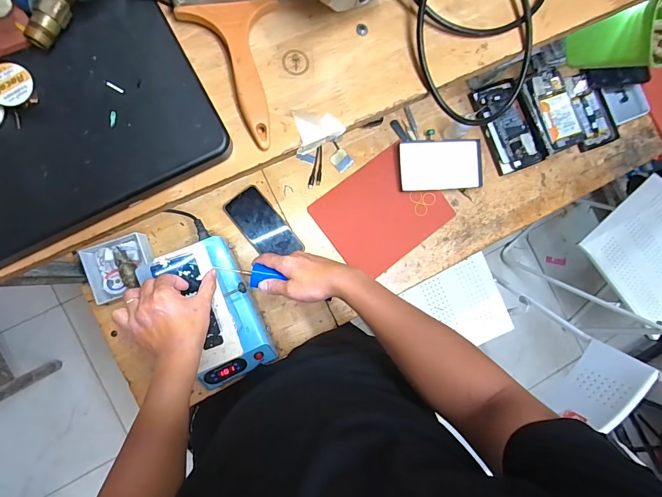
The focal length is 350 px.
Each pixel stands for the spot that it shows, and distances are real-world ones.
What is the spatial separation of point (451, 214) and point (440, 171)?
0.305 ft

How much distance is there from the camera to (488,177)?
728 mm

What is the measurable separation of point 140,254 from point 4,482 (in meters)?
1.270

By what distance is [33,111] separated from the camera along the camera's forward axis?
258 millimetres

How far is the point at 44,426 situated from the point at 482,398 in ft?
5.092

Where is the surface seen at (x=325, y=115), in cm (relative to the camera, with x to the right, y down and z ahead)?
(-0.5, -11.9, 30.9)

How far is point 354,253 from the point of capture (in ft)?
2.317

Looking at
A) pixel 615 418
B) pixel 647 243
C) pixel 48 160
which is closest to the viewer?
pixel 48 160

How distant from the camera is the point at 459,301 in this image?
3.270 ft

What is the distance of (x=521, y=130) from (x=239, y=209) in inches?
23.49

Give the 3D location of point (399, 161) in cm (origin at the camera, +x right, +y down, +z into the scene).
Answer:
(13.7, -17.5, 69.4)

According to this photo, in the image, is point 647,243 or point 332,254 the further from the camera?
point 647,243

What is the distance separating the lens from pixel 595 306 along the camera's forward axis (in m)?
1.291

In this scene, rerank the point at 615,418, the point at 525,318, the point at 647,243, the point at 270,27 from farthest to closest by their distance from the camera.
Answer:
the point at 525,318, the point at 647,243, the point at 615,418, the point at 270,27

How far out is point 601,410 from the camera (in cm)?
65.1

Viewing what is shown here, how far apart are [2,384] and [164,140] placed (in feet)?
4.013

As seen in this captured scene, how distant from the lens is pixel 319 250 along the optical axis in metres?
0.693

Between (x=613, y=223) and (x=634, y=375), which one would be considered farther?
(x=613, y=223)

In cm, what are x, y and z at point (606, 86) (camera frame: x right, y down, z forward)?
(60.0, -35.3, 75.1)

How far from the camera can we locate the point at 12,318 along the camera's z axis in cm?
123.6

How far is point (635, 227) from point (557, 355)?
0.612m

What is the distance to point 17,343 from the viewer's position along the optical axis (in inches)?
48.63
